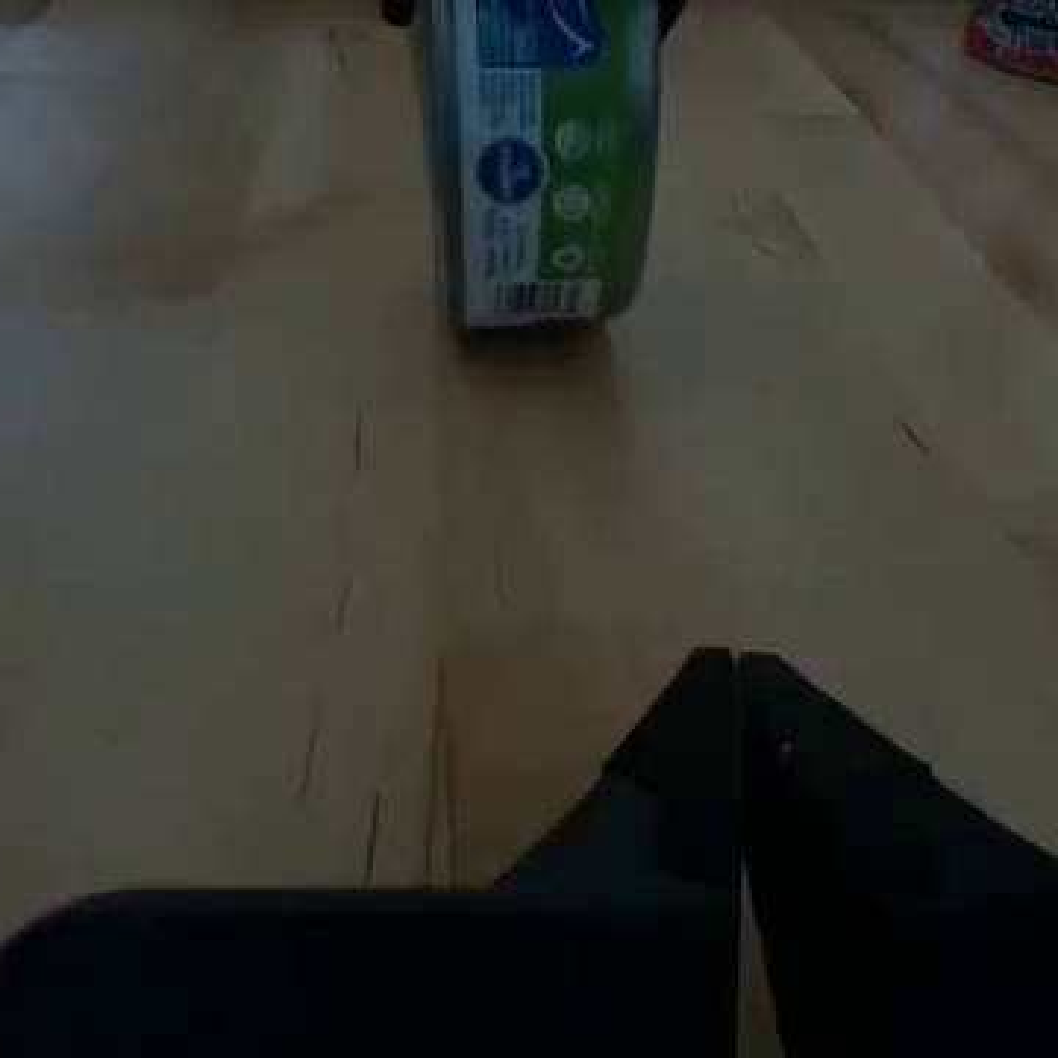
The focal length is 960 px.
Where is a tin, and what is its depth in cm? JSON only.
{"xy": [536, 163], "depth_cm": 15.9}
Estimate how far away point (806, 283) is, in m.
0.221
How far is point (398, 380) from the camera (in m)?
0.184
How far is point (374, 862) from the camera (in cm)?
11.1
